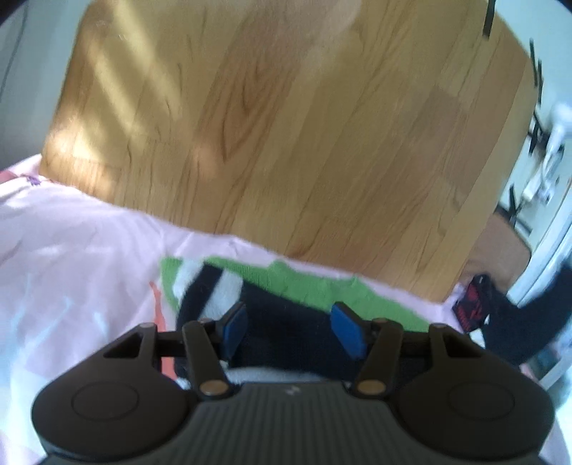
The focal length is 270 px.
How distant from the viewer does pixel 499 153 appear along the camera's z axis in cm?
35.2

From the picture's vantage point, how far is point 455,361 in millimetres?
63

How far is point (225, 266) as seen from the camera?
278mm

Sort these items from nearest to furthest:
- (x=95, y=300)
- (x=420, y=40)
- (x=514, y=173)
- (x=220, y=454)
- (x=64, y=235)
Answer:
(x=220, y=454), (x=95, y=300), (x=64, y=235), (x=420, y=40), (x=514, y=173)

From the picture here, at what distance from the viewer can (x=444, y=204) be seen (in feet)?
1.292

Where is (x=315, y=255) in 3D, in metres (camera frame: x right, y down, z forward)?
(0.037, 0.013, 0.416)

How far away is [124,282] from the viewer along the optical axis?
8.41 inches

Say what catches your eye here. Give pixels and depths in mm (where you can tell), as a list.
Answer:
- pink sheet (71, 268): 187 mm
- wooden floor (286, 125): 311 mm
- small garment (286, 322)

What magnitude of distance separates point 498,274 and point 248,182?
2.029ft

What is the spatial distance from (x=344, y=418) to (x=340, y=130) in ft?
1.099

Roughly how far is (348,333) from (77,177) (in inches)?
15.50

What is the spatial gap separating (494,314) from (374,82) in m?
0.433

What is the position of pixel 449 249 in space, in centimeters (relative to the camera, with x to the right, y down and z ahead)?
(29.7, 0.3, 44.0)

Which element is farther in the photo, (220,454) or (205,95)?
(205,95)

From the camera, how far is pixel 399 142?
33.4 cm

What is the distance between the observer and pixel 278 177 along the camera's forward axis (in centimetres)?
34.7

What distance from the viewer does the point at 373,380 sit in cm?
6.2

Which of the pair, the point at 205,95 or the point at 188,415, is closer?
the point at 188,415
